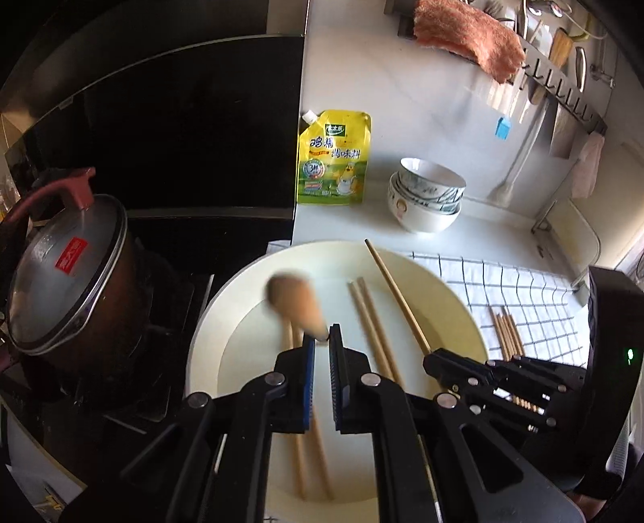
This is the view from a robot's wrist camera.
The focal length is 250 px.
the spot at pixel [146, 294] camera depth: 20.9 cm.
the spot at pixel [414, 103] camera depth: 33.0 cm.
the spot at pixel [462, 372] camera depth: 13.7 cm.
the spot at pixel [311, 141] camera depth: 37.3 cm.
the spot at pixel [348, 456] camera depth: 18.3 cm.
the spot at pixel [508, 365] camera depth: 13.1 cm.
